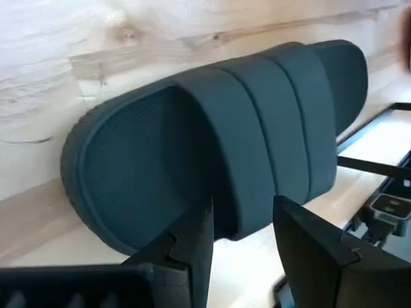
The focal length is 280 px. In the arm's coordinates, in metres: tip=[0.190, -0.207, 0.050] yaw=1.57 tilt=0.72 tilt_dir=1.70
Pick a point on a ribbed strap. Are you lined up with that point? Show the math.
Ribbed strap: at (285, 128)
Spot straight below the gripper: (164, 169)
Gap right in the picture ~ 0.037 m
Gap up in the picture ~ 0.025 m
Picture right, in the arm's axes = (cos(yaw), sin(yaw)) = (cos(1.57), sin(1.57)) = (0.001, 1.000)
Picture up, in the arm's axes = (-sin(yaw), cos(yaw)) = (-1.000, 0.001)
Move = gap right * picture right + gap up * picture up = 0.037 * (0.001, 1.000) + 0.025 * (-1.000, 0.001) = (-0.025, 0.037) m
Goal = tip + move = (0.190, -0.207) + (-0.025, 0.037) = (0.165, -0.170) m
Length of the move = sqrt((-0.025)**2 + 0.037**2) = 0.045 m
Lined up (within 0.02 m)? 0.045 >= 0.02, so no
